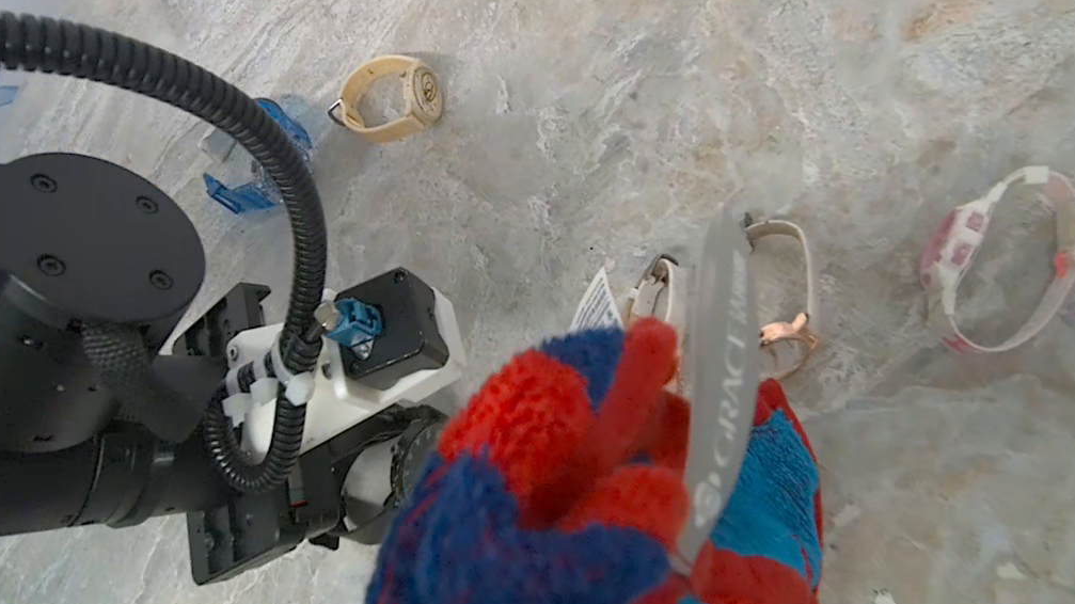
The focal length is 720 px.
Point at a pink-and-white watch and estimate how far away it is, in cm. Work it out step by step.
Location: (944, 264)
Edge pixels: (970, 202), (1047, 324)
Span in the image = sqrt((1047 - 970)^2 + (324 - 202)^2) = 144 px
True span: about 5.4 cm
Distance = focal length * true span / span in the image = 720 * 5.4 / 144 = 27.0 cm
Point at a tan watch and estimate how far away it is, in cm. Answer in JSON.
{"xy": [416, 81], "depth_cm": 41.7}
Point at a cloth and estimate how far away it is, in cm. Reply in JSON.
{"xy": [523, 579], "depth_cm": 7.4}
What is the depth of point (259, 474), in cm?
24.8
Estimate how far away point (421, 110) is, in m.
0.417
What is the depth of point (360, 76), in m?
0.461
